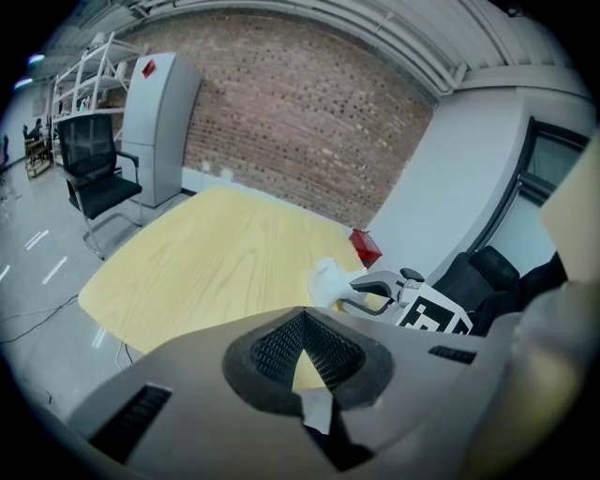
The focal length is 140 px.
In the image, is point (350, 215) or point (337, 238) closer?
point (337, 238)

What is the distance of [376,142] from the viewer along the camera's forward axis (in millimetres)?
1256

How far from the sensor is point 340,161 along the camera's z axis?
1397 mm

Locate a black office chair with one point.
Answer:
[95, 169]

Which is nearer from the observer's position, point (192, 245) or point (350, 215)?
point (192, 245)

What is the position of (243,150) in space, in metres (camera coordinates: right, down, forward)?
(-0.604, -0.922, 1.307)

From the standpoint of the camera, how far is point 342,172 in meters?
1.466

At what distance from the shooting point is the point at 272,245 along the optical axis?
0.358 meters

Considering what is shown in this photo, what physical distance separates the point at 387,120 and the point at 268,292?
188.9 cm

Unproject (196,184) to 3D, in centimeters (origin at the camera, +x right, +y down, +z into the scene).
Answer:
(-128.7, -65.7, 146.5)

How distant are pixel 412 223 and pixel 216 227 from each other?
5.109ft

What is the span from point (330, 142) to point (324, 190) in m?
0.527

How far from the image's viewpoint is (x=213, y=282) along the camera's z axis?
0.219m

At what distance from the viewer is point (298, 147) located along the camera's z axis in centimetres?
131.8

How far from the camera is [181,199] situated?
1.376m

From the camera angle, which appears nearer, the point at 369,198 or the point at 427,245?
the point at 427,245

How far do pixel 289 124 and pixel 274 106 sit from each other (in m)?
0.237

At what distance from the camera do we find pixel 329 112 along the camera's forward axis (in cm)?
111.6
